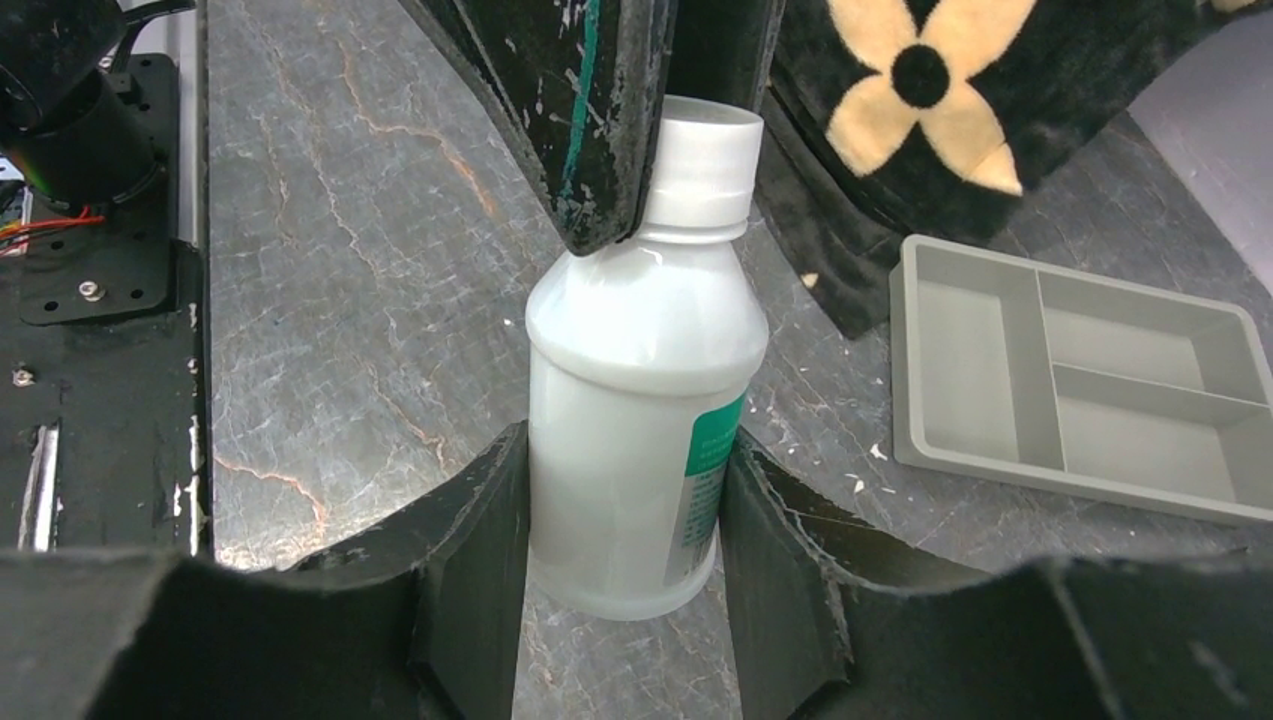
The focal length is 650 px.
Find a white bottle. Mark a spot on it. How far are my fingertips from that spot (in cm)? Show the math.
Where the fingertips would meet: at (626, 435), depth: about 15.0 cm
White bottle: at (647, 326), depth: about 10.3 cm
Ahead = object depth - fingertip depth = 10.3 - 15.0 = -4.7 cm
Right of the fingertips: about 0.4 cm
Down from the fingertips: about -2.2 cm
Total distance = sqrt(ahead^2 + right^2 + down^2) = sqrt((-4.7)^2 + 0.4^2 + (-2.2)^2) = 5.2 cm
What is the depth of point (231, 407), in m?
0.340
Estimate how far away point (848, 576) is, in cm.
6.4
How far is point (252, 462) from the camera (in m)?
0.328
